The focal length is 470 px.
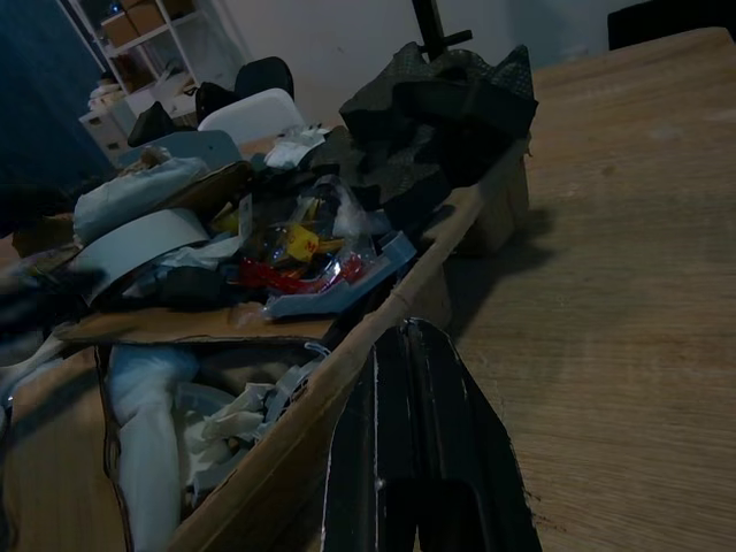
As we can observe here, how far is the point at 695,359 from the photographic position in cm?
18.5

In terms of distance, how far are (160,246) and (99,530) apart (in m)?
0.143

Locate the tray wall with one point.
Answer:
(377, 330)

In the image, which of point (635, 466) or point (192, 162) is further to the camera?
point (192, 162)

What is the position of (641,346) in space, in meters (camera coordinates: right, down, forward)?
(0.116, 0.034, 0.197)

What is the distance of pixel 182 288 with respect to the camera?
0.241m

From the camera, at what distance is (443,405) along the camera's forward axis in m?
0.074

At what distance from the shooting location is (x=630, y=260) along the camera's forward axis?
23.9cm

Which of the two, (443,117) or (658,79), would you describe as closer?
(443,117)

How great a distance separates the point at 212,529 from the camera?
149 millimetres

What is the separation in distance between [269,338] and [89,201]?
14.4cm

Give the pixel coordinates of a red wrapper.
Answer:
(268, 276)

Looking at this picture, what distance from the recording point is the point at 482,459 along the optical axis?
0.222ft

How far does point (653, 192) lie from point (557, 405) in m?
0.165

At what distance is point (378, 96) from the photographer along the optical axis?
249 millimetres

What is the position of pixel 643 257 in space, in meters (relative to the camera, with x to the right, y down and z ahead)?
(0.141, -0.005, 0.238)

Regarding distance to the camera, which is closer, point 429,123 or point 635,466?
point 635,466

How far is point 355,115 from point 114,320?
0.169 m

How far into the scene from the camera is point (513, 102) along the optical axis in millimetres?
232
